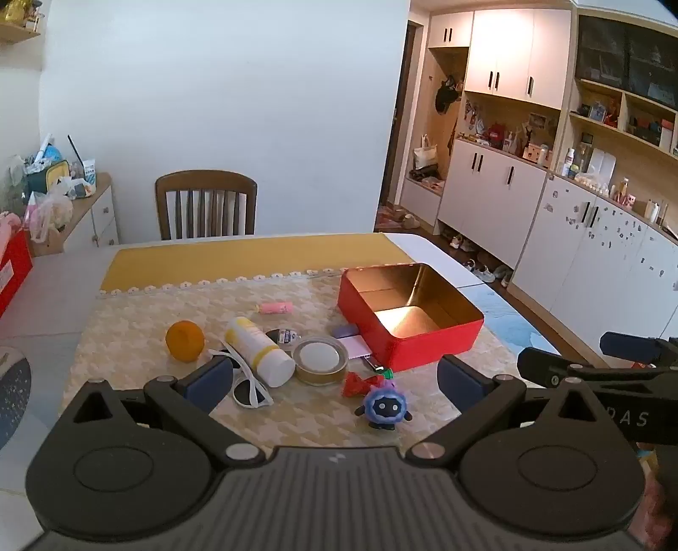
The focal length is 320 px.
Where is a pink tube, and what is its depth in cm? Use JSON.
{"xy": [276, 308], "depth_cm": 50.8}
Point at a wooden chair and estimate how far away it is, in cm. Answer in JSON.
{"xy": [207, 204], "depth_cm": 126.8}
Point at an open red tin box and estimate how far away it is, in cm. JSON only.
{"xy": [424, 343], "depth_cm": 42.1}
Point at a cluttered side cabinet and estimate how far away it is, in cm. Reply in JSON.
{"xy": [86, 224], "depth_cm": 76.2}
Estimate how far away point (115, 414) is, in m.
0.06
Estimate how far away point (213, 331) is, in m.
0.45
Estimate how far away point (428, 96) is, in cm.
282.1
